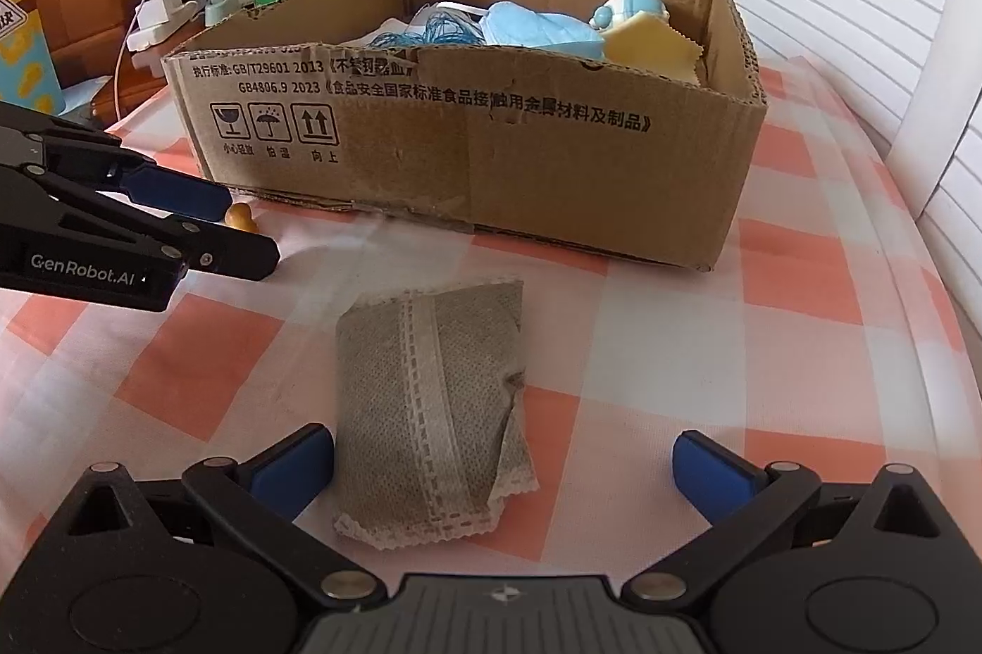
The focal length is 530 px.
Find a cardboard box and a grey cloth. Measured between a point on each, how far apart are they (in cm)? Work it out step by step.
Cardboard box: at (622, 160), depth ≈ 16.9 cm
Grey cloth: at (430, 446), depth ≈ 13.5 cm
Offset across the image ≈ 10.5 cm
Depth offset = 16.9 − 13.5 = 3.4 cm
Total distance = √(offset across the image² + depth offset²) = √(10.5² + 3.4²) = 11.0 cm
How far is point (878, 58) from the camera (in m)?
0.315
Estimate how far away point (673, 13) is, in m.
0.326
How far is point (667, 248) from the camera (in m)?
0.190
